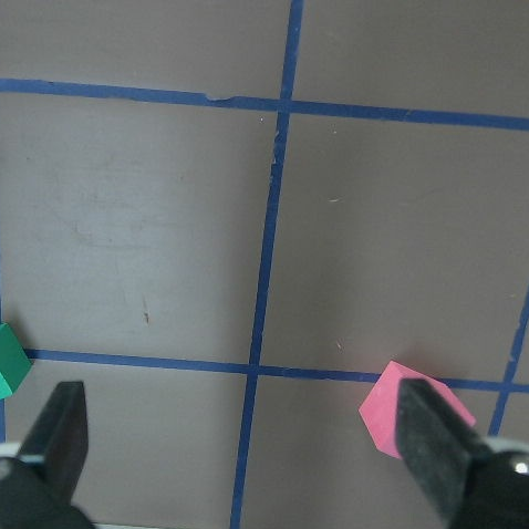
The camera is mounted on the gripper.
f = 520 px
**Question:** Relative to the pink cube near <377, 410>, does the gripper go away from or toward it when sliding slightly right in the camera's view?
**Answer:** toward

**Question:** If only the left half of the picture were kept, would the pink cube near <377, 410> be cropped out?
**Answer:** yes

